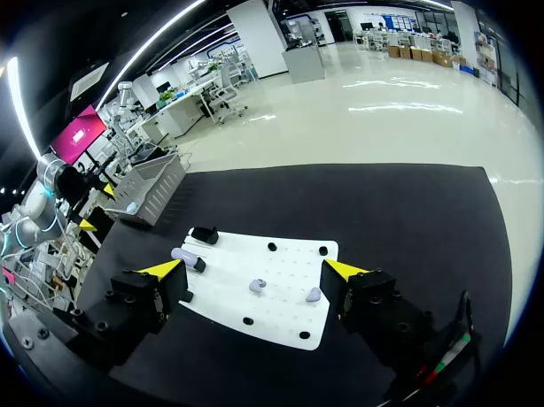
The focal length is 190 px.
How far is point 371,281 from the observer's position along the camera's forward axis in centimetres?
7.7

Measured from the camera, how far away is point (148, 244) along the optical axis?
1.326 ft

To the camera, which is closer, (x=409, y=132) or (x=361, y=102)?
(x=409, y=132)

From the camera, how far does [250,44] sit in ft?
12.021

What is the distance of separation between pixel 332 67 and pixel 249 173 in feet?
15.498

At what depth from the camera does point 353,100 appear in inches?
83.41

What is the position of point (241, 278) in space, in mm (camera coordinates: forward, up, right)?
(273, -117, -46)

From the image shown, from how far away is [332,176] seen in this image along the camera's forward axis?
0.353m

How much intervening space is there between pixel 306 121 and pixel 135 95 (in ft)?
19.556

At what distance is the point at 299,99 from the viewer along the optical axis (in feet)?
8.728

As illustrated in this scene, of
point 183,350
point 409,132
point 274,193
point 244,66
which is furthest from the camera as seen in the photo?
point 244,66

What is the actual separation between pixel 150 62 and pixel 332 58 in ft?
18.598

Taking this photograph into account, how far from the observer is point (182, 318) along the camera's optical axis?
251mm

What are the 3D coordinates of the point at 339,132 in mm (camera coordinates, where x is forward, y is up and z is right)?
(1744, 725, 706)

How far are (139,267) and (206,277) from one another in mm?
225

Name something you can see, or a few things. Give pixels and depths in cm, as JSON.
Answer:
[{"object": "earbuds", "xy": [255, 285], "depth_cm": 25.5}]

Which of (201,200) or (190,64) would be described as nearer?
(201,200)

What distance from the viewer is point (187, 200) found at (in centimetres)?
46.5
